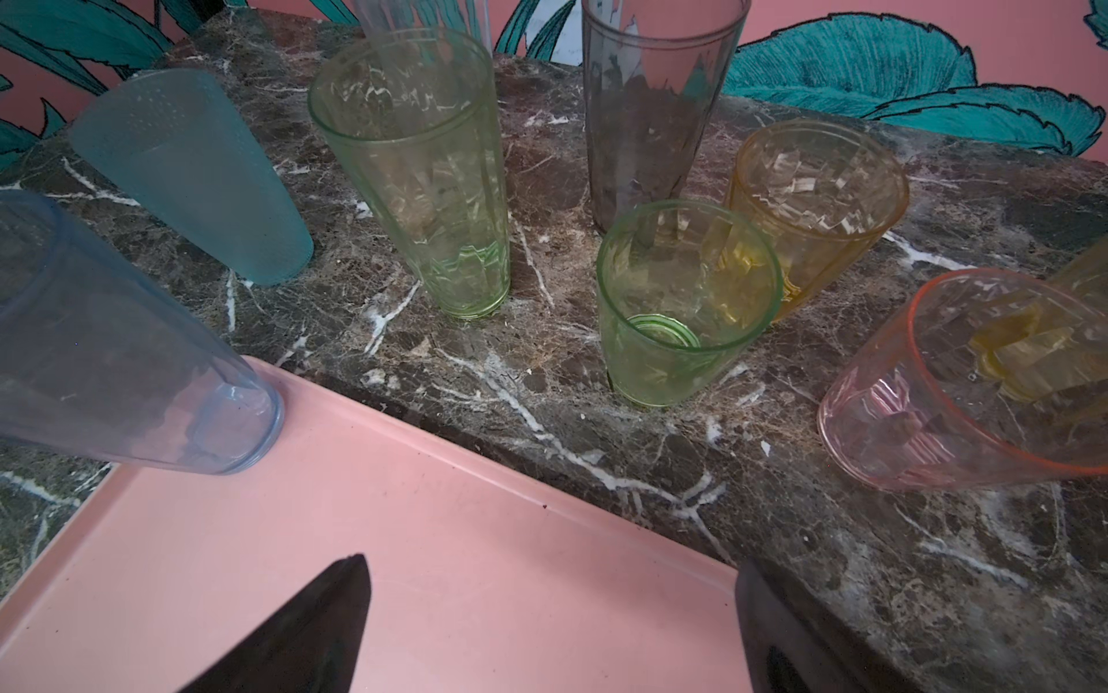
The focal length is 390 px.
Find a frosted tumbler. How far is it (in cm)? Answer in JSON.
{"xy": [228, 193], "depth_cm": 24.3}
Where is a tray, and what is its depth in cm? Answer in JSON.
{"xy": [528, 593], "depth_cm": 20.4}
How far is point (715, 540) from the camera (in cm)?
21.3
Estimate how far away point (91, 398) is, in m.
0.151
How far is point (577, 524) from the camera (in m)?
0.217
